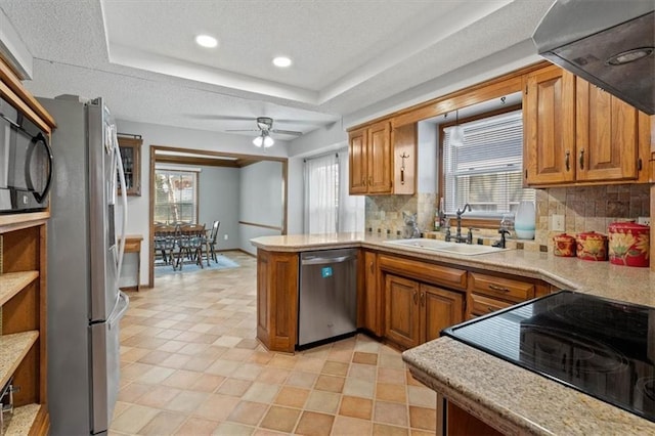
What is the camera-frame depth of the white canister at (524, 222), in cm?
256.8
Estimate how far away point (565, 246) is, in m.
2.180
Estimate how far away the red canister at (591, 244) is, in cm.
202.1
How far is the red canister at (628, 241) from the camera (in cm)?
182.8
